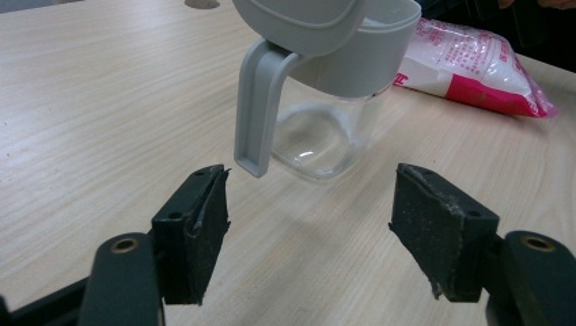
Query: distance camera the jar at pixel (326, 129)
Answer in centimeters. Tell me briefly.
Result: Roughly 24.5 centimeters.
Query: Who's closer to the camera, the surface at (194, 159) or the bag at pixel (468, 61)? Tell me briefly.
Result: The surface at (194, 159).
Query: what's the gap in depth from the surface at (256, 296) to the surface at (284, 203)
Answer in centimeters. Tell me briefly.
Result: The surface at (284, 203) is 4.2 centimeters farther back.
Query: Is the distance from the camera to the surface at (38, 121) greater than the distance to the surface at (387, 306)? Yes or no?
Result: Yes
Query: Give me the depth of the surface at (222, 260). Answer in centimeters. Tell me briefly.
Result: It's about 15.6 centimeters away.
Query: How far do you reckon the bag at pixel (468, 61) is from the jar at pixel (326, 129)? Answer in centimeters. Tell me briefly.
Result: Roughly 15.4 centimeters in a straight line.
